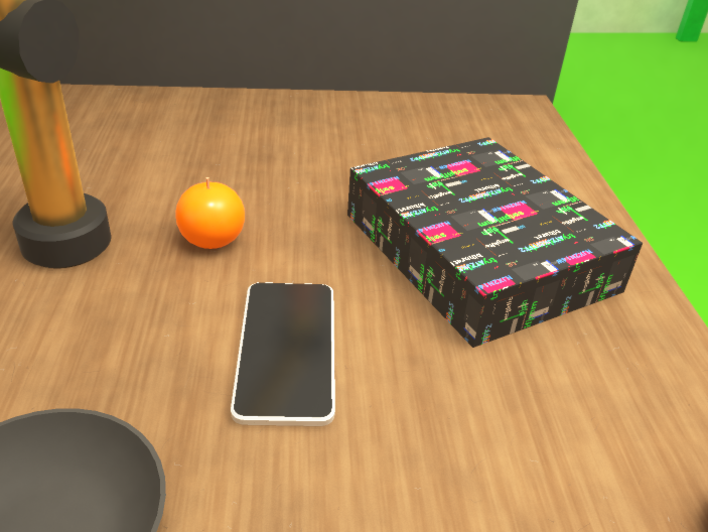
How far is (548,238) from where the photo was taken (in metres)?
0.56

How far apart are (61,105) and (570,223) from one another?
1.386ft

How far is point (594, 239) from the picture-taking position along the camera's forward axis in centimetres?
56.8

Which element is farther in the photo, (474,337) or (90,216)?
(90,216)

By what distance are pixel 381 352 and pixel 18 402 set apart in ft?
0.85

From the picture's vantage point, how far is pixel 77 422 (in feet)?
1.39

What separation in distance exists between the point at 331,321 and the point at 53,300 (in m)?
0.23

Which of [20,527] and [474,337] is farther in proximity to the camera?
[474,337]

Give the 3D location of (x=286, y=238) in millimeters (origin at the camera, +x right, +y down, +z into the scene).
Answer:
(-63, -26, 638)

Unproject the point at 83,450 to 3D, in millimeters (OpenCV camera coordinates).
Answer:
(-167, 114, 421)

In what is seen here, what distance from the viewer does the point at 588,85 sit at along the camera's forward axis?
107.70 inches

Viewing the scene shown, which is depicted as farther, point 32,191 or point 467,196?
point 467,196

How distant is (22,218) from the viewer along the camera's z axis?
0.58 meters

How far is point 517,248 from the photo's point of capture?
1.809ft

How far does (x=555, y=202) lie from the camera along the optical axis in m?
0.61

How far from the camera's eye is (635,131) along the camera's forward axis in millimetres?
2418

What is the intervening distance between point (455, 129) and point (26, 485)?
2.017 ft
